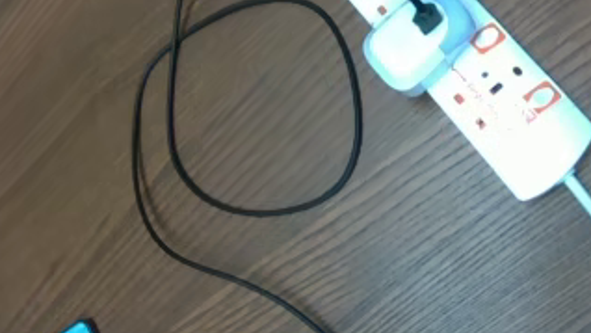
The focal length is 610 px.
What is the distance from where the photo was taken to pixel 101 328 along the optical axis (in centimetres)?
54.2

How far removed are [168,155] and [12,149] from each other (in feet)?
0.615

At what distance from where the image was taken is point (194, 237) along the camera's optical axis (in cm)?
51.1

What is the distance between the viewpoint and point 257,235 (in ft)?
1.596

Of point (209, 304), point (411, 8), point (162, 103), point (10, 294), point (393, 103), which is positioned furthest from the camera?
point (10, 294)

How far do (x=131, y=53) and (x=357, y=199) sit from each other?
10.05 inches

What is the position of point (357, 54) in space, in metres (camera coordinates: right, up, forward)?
(0.048, 0.085, 0.466)

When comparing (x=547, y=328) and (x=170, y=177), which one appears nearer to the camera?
(x=547, y=328)

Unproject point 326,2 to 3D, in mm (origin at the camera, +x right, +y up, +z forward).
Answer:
(25, 129, 481)

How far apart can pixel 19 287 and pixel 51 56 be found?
0.225 metres

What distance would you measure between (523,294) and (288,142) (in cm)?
20.8

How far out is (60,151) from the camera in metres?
0.581

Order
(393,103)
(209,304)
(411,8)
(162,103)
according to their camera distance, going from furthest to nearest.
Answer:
(162,103) → (209,304) → (393,103) → (411,8)

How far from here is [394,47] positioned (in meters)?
0.395

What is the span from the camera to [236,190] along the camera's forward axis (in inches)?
19.62

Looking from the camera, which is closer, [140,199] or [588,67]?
[588,67]

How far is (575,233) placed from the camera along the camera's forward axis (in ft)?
1.282

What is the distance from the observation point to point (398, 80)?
1.302ft

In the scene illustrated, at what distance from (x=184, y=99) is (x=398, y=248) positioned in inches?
8.88

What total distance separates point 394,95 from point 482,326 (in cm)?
17.7

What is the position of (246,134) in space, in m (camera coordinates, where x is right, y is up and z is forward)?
(-0.040, 0.026, 0.500)

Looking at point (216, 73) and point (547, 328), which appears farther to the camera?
point (216, 73)

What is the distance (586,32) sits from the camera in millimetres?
400
